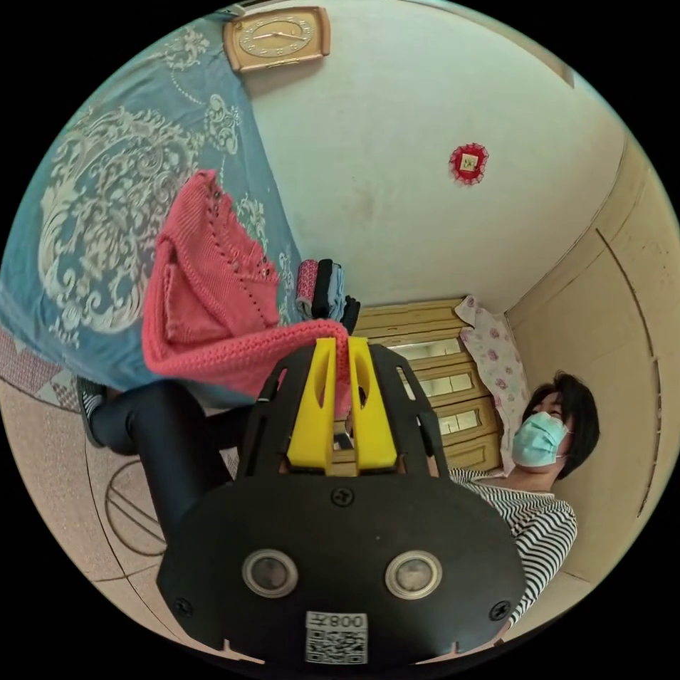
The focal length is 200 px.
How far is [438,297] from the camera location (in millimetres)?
2187

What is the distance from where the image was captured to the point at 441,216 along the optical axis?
45.54 inches

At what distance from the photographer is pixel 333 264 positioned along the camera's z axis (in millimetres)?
1351

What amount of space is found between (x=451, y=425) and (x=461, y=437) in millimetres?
164

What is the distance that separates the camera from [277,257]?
0.915 metres

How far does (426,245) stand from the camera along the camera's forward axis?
4.683ft

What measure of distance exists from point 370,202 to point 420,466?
53.36 inches

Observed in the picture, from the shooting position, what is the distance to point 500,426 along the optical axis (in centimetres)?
154.6

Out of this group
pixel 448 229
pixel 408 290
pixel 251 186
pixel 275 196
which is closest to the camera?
pixel 251 186

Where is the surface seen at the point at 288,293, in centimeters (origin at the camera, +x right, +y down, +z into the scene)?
(-28.3, -25.7, 105.1)

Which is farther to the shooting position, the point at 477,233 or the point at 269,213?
the point at 477,233

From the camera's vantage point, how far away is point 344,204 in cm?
106.4

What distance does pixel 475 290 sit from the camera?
2.083 m

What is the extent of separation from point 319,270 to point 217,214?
0.958 m

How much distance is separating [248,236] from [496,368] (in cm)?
242.8

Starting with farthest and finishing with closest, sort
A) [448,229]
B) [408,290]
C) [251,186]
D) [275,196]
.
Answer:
[408,290]
[448,229]
[275,196]
[251,186]

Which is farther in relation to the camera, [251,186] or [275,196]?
[275,196]

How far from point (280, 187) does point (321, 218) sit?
331 millimetres

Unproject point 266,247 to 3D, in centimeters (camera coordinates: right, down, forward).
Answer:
(-32.0, -40.5, 78.7)

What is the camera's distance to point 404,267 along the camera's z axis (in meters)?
1.680

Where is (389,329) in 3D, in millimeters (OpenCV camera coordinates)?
(523, -116, 2087)

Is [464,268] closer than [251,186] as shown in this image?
No

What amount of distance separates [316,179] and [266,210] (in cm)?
36.7
